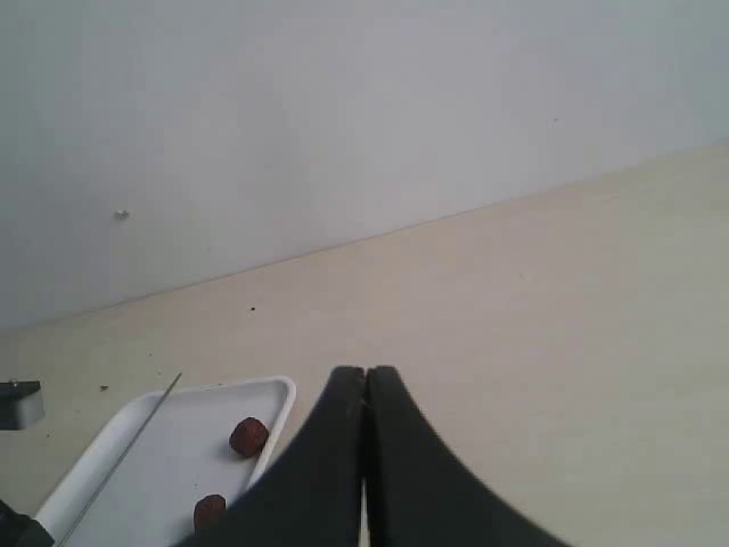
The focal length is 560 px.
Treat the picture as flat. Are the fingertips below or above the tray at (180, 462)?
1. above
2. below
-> 1
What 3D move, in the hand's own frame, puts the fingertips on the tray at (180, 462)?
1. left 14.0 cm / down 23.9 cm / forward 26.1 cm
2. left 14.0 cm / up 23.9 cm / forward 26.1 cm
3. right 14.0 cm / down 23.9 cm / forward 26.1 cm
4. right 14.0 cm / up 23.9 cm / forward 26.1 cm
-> 1
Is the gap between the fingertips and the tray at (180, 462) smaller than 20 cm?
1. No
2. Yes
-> 1
